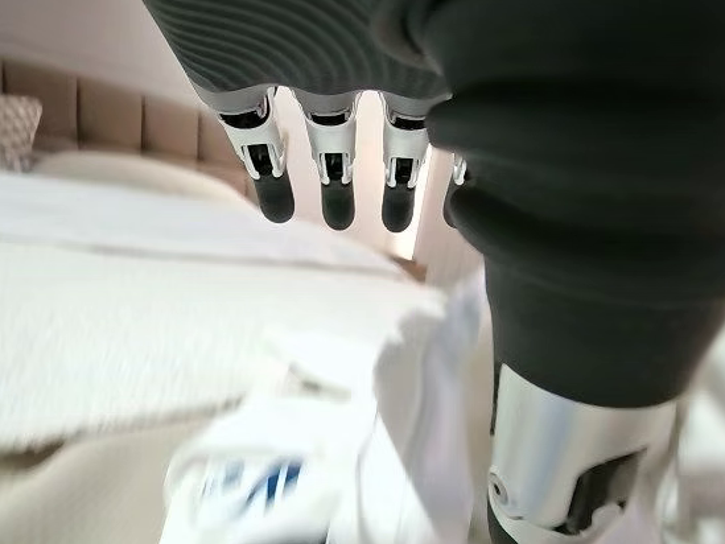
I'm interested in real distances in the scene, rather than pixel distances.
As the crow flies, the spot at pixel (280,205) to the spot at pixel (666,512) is 17.4 centimetres.
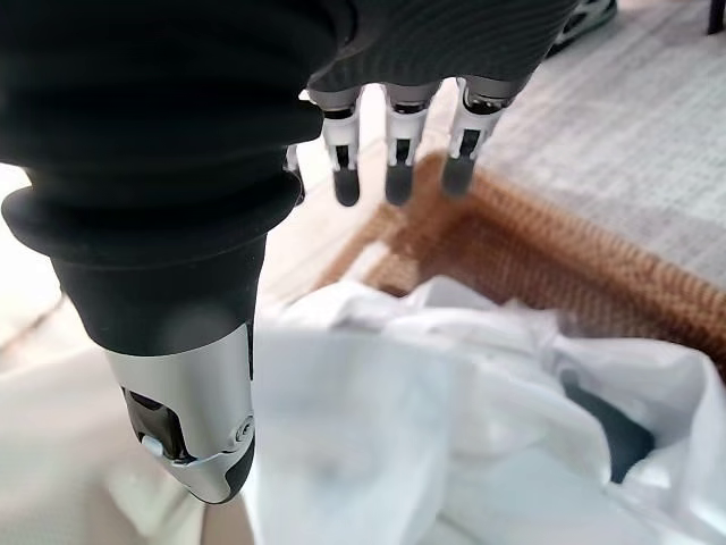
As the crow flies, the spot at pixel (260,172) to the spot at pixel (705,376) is 25.7 centimetres.
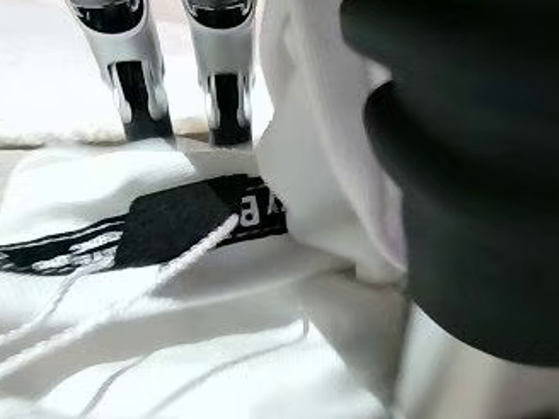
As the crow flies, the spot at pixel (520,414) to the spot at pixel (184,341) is 5.6 centimetres.
